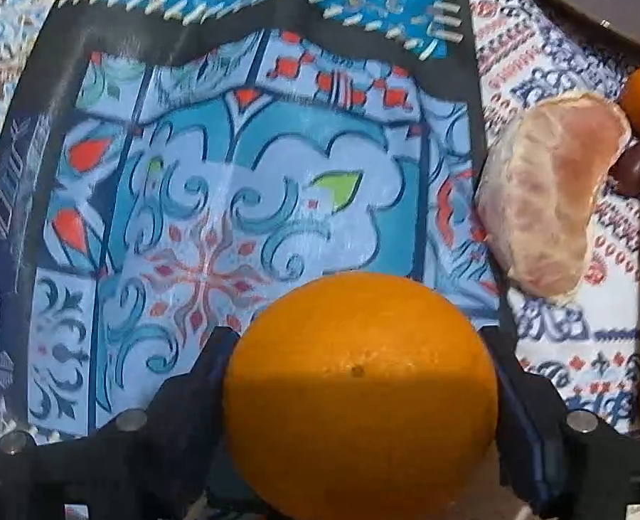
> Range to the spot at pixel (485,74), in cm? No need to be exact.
17
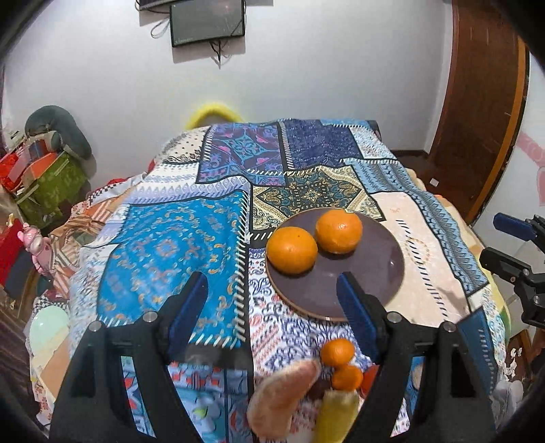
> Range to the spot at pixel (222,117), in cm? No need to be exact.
114
